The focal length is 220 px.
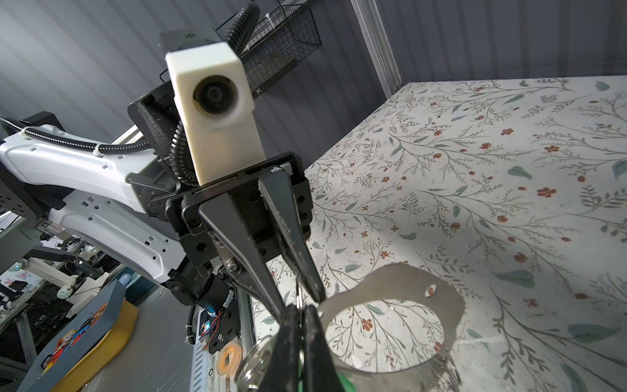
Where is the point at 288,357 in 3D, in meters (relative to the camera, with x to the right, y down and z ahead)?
(-0.004, 0.046, 0.064)

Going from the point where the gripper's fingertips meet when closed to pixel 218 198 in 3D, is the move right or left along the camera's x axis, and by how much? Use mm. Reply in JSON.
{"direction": "left", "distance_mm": 52}

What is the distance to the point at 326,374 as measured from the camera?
2.39 inches

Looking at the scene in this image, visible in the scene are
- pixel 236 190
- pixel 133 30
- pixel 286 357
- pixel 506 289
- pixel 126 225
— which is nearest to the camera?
pixel 286 357

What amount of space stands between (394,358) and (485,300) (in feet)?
0.40

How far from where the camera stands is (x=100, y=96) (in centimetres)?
55.1

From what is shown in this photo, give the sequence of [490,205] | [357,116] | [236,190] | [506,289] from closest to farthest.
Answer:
[236,190], [506,289], [490,205], [357,116]

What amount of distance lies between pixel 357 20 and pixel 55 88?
0.83m

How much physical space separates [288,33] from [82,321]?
101.6 cm

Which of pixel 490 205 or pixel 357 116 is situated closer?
pixel 490 205

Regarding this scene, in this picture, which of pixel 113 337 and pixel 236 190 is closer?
pixel 236 190

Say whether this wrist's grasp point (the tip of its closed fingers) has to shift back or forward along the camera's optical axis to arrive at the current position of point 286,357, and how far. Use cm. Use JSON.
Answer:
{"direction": "back", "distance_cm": 3.0}

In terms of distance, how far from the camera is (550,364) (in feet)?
0.64

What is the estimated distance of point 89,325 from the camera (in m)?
0.66

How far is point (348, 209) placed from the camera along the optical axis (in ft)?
1.57

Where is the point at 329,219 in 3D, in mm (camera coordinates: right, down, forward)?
(61, 60, 494)

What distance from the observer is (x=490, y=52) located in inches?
19.28

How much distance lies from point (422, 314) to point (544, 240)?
161 millimetres

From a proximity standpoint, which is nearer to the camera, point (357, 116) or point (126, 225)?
point (126, 225)

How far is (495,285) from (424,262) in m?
0.08

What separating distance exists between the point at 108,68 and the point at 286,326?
734 mm

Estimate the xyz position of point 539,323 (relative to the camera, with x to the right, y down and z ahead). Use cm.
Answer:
(23.3, 12.1, 21.5)

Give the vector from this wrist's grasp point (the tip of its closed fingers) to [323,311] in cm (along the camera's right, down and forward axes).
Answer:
(3.5, 13.0, 25.7)

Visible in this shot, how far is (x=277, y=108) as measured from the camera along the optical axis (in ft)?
2.31

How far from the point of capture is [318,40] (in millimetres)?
532

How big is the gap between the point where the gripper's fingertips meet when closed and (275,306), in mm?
13

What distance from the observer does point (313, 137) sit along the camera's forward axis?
2.541 ft
